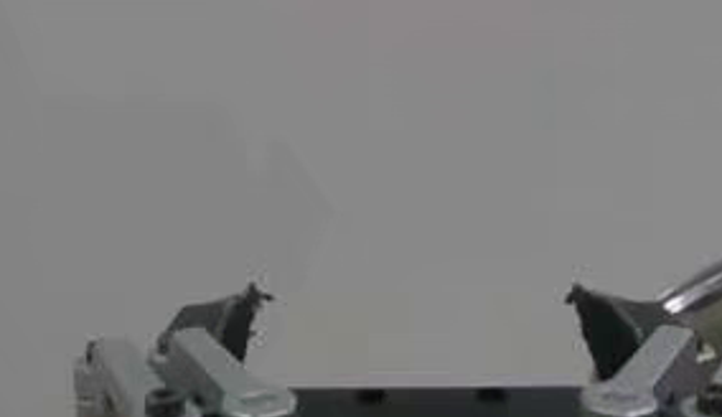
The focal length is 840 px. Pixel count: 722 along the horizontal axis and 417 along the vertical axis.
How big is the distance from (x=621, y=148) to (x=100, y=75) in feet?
1.310

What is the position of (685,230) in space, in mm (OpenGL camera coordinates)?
(257, -16, -664)

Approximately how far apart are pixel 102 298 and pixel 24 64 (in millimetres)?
180

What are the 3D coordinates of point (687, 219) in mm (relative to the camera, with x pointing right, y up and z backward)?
(259, -8, -663)

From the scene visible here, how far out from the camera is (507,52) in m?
0.630

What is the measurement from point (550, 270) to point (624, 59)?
0.570ft

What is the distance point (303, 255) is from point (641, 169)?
0.272 m

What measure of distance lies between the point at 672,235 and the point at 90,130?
17.88 inches

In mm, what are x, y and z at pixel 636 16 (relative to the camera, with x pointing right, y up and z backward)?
(215, 149, -635)

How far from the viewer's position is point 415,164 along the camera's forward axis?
0.637 m

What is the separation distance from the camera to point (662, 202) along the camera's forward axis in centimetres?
65.9

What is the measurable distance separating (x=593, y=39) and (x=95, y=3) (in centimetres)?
37.6

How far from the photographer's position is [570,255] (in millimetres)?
659

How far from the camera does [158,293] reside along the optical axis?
634 mm

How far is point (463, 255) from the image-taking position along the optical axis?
0.652 metres

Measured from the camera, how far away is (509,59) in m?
0.632

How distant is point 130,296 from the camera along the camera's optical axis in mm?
632

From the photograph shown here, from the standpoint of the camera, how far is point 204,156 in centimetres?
62.2
